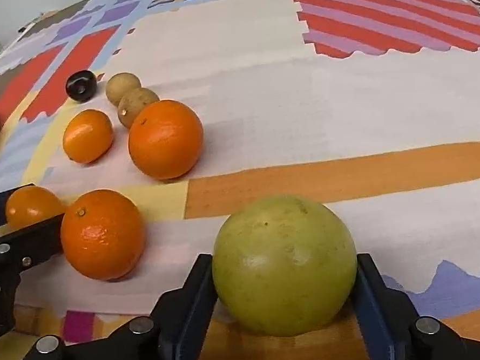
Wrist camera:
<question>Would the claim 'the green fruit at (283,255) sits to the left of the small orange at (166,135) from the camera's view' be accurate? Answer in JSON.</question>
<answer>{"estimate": "no"}</answer>
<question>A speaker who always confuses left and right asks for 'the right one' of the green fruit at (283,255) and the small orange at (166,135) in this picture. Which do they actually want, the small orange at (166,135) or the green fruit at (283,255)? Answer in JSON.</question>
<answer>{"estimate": "the small orange"}</answer>
